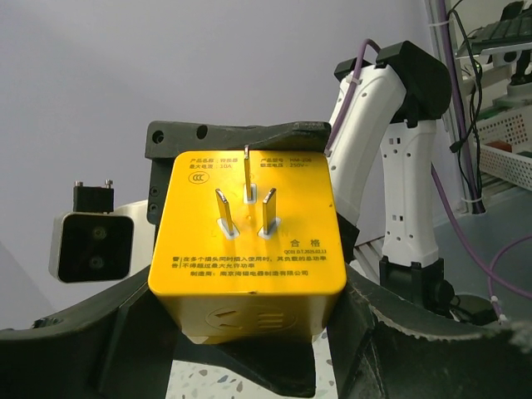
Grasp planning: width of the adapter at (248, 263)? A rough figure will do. Around 0.06 metres
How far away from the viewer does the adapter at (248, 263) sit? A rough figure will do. Around 0.10 metres
